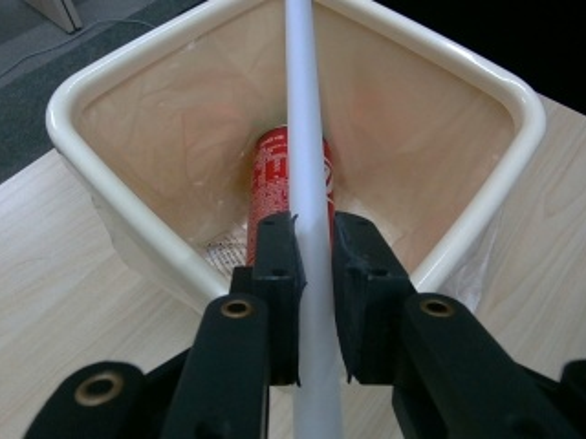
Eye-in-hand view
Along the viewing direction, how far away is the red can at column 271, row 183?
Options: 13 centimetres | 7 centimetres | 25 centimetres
25 centimetres
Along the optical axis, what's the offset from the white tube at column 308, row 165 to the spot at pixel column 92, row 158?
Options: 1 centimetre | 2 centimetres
2 centimetres
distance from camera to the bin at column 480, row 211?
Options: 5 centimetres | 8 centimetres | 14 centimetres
14 centimetres
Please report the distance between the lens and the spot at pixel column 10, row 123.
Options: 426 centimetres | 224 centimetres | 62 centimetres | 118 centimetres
118 centimetres
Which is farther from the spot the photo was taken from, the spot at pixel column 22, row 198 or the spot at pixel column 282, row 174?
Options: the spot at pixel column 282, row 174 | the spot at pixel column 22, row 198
the spot at pixel column 22, row 198
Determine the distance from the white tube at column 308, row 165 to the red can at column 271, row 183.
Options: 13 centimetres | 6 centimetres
13 centimetres
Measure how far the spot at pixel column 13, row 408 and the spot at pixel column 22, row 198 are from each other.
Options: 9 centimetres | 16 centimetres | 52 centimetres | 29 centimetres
16 centimetres
